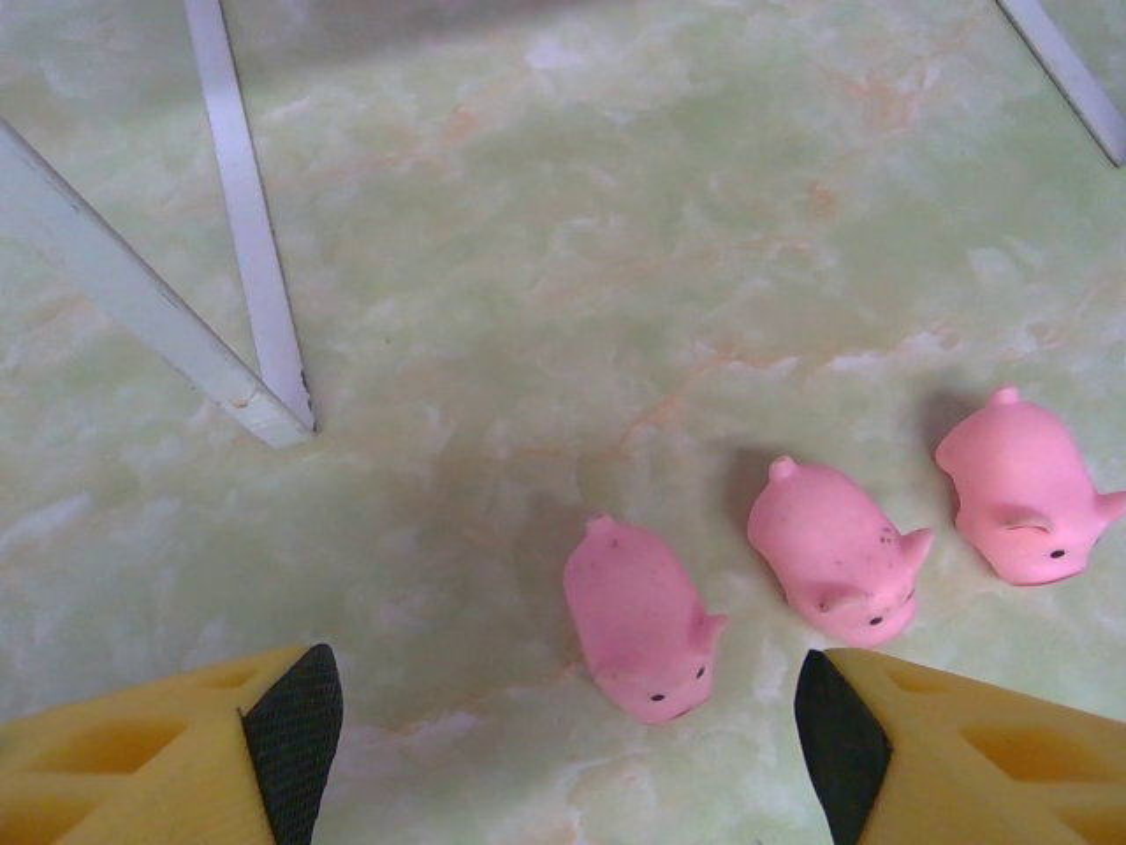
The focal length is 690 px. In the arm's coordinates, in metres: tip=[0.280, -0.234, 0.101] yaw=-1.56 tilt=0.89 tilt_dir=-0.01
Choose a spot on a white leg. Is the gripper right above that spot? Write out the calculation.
White leg: pixel (44, 212)
Where the gripper would land: (563, 665)
Offset right in the image ≈ -0.077 m
Offset up in the image ≈ 0.056 m
Image right, in the arm's axes = (cos(yaw), sin(yaw)) = (cos(-1.56), sin(-1.56)) = (0.011, -1.000)
Image up, in the arm's axes = (-sin(yaw), cos(yaw)) = (1.000, 0.011)
Move = offset right × image right + offset up × image up = -0.077 × (0.011, -1.000) + 0.056 × (1.000, 0.011) = (0.055, 0.078) m
Goal = tip + move = (0.280, -0.234) + (0.055, 0.078) = (0.335, -0.156) m
Distance to move = √(0.055² + 0.078²) = 0.095 m
Lined up (within 0.02 m)? 0.095 ≥ 0.02, so no
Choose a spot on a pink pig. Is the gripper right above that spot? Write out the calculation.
Pink pig: pixel (646, 629)
Where the gripper would land: (563, 665)
Offset right in the image ≈ 0.018 m
Offset up in the image ≈ 0.007 m
Image right, in the arm's axes = (cos(yaw), sin(yaw)) = (cos(-1.56), sin(-1.56)) = (0.011, -1.000)
Image up, in the arm's axes = (-sin(yaw), cos(yaw)) = (1.000, 0.011)
Move = offset right × image right + offset up × image up = 0.018 × (0.011, -1.000) + 0.007 × (1.000, 0.011) = (0.007, -0.018) m
Goal = tip + move = (0.280, -0.234) + (0.007, -0.018) = (0.287, -0.252) m
Distance to move = √(0.007² + (-0.018)²) = 0.019 m
Lined up (within 0.02 m)? 0.019 < 0.02, so yes
